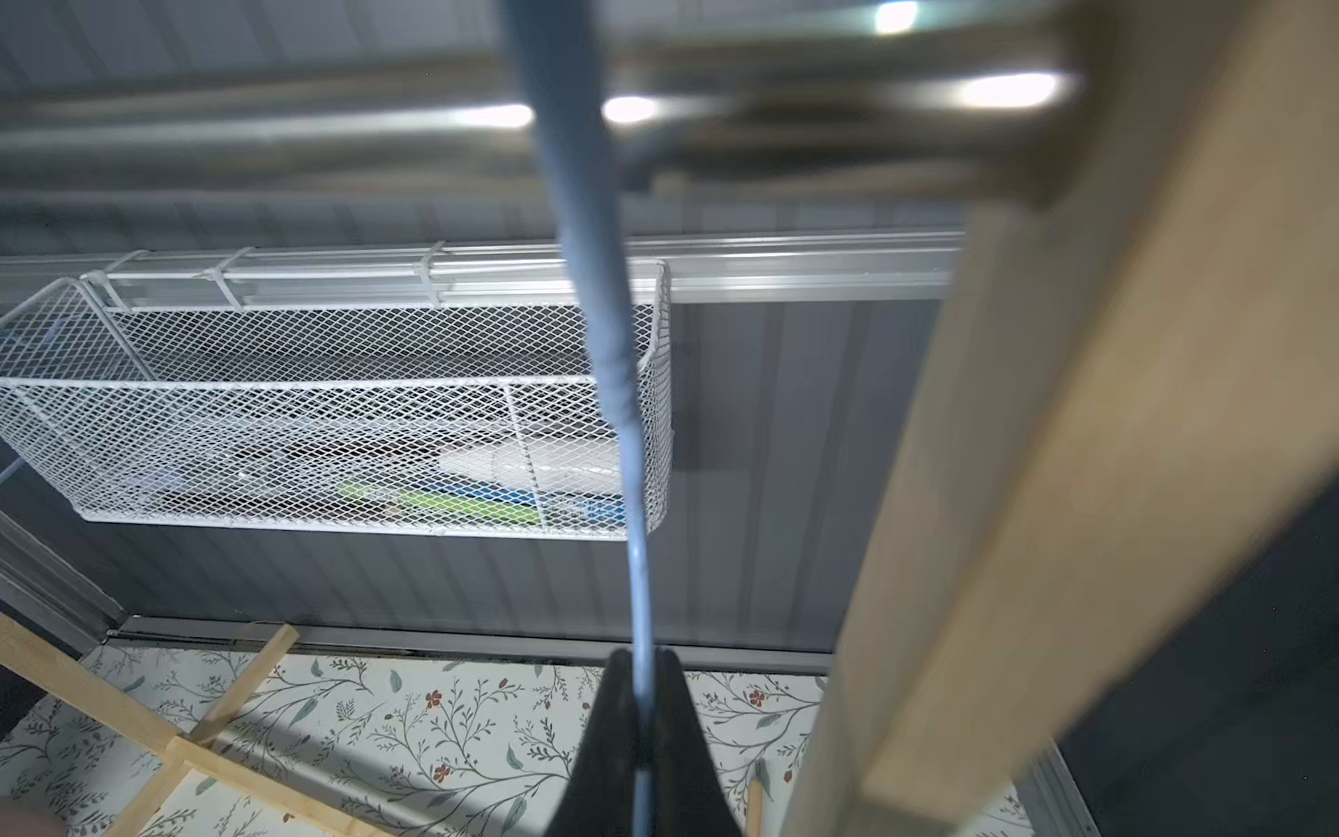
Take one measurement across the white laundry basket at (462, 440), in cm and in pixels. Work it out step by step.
Real size: about 13.5 cm
Edges: (308, 529), (317, 304)
Apparent size = sqrt((317 - 308)^2 + (529 - 304)^2) = 225 px
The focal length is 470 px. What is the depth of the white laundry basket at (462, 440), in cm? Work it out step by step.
Depth = focal length * real size / apparent size = 470 * 13.5 / 225 = 28.2 cm
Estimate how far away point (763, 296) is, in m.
0.28
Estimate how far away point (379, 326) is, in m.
0.30
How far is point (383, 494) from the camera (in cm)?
28.6
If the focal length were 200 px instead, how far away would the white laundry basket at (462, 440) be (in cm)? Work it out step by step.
Depth = focal length * real size / apparent size = 200 * 13.5 / 225 = 12.0 cm
